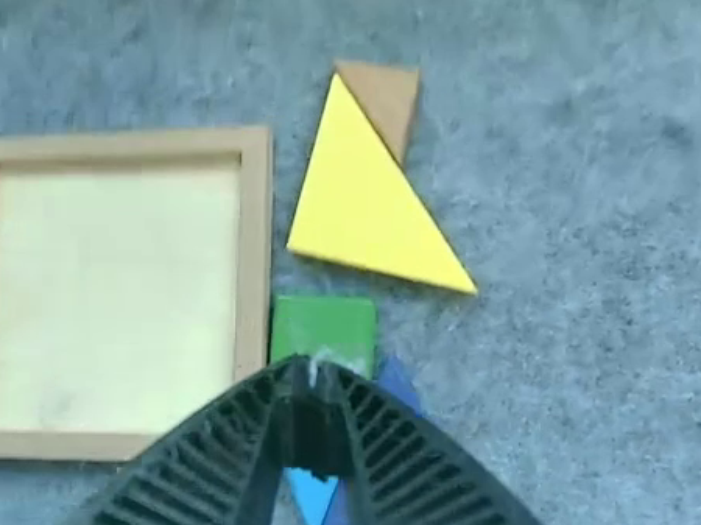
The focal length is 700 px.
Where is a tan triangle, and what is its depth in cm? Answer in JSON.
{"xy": [383, 91], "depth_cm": 25.1}
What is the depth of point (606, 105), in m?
0.246
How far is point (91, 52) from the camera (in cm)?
28.1
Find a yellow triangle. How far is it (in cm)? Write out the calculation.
Location: (360, 218)
Edges: (297, 253), (407, 183)
Size in pixels = √((407 − 297)² + (253 − 183)²) = 130 px
True size ≈ 4.5 cm
Depth = focal length × true size / size in pixels = 700 × 4.5 / 130 = 24.2 cm
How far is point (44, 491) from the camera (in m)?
0.251
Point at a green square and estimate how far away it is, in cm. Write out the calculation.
Location: (326, 327)
Edges: (271, 332), (375, 338)
Size in pixels = √((375 − 271)² + (338 − 332)²) = 104 px
True size ≈ 3.6 cm
Depth = focal length × true size / size in pixels = 700 × 3.6 / 104 = 24.2 cm
